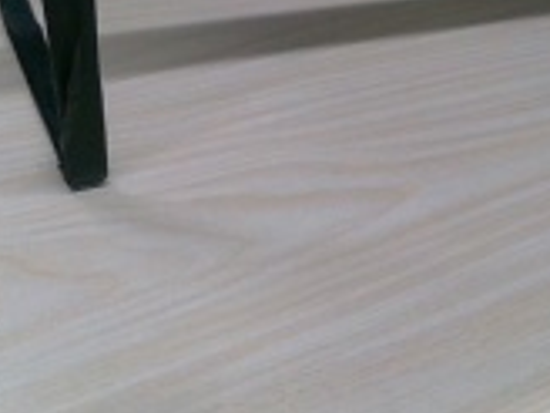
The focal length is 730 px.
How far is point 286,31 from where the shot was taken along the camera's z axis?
332 mm

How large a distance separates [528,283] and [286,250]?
0.217ft

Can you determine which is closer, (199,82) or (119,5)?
(199,82)

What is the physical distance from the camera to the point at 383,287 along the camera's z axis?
0.196 metres

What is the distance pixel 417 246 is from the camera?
8.31 inches

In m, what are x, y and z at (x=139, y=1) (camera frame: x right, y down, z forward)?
(-0.068, -0.102, 0.353)

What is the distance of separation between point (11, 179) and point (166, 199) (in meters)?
0.049

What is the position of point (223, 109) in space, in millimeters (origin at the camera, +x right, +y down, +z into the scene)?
(-19, -36, 268)

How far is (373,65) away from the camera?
12.14 inches

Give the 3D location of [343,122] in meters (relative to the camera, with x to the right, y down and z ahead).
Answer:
(0.025, -0.031, 0.266)

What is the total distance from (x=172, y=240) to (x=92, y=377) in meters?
0.051

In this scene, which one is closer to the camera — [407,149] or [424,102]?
[407,149]

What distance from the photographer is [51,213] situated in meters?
0.213

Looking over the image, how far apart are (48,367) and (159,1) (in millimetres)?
233

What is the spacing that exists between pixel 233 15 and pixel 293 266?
0.592 feet

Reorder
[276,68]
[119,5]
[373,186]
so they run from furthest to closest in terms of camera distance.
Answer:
1. [119,5]
2. [276,68]
3. [373,186]

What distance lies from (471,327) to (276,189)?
7.4 cm

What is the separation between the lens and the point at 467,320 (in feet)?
0.619

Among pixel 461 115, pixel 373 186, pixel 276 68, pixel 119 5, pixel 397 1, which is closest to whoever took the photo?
pixel 373 186

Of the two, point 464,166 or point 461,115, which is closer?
point 464,166

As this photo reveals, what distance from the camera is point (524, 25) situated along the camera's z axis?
1.164 feet

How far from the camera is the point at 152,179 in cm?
22.9

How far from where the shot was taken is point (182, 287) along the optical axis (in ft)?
0.628
